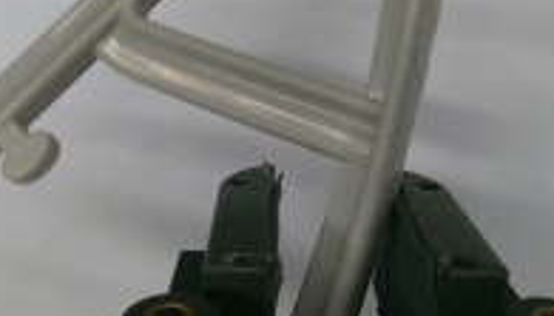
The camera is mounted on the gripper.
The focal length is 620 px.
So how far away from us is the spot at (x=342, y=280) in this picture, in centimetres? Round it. Around 9 cm.
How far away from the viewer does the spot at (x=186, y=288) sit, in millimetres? Around 80 mm.
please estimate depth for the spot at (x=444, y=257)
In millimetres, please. Around 74 mm.
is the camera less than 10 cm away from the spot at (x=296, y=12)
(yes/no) No.
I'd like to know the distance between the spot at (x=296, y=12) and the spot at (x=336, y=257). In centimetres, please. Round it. Around 9 cm.
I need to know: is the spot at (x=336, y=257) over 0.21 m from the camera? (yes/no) No.
